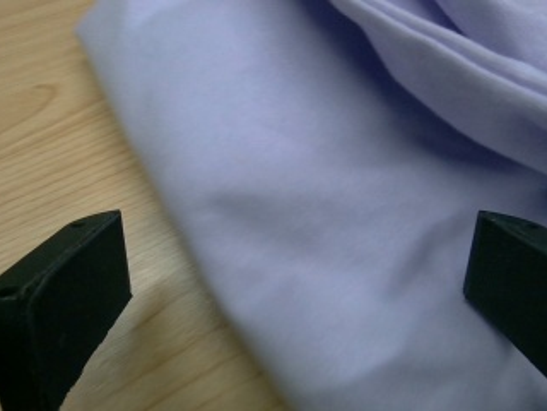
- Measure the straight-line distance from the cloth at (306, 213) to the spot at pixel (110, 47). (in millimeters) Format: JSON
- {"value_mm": 83}
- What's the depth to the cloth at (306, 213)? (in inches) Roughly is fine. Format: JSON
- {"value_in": 4}
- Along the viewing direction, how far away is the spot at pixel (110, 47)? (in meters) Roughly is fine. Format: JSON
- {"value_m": 0.12}
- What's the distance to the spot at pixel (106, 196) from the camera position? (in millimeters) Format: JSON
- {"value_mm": 120}
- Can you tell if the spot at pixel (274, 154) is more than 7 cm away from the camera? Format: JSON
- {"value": true}
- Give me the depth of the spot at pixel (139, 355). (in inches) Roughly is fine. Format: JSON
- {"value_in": 4}
